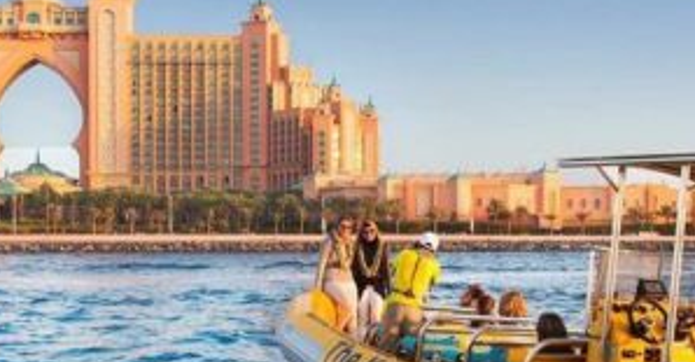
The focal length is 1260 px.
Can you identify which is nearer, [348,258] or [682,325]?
[682,325]

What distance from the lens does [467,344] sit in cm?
1170

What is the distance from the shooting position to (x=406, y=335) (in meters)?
12.1

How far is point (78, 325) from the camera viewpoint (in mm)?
28688

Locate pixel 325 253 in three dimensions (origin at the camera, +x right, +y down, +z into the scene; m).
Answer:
(-0.26, 0.86, 14.92)

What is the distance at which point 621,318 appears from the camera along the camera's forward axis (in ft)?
29.6

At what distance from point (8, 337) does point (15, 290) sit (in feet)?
66.7

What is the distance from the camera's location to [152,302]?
1507 inches

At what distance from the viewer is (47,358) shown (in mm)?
21258

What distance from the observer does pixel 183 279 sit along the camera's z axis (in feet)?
182

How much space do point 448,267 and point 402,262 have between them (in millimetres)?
59252

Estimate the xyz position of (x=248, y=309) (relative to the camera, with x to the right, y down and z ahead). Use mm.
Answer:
(-2775, 3598, 35117)

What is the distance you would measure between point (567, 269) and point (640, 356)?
5953 centimetres

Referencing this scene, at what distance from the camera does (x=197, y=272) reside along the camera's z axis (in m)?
63.7

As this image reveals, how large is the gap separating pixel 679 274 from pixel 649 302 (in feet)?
0.98

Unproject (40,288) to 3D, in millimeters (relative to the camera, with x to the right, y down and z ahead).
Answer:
(-11421, 4009, 46920)

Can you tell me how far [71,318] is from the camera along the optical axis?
3098cm

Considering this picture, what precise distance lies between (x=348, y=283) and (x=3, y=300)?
26878 mm

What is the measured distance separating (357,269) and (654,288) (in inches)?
237
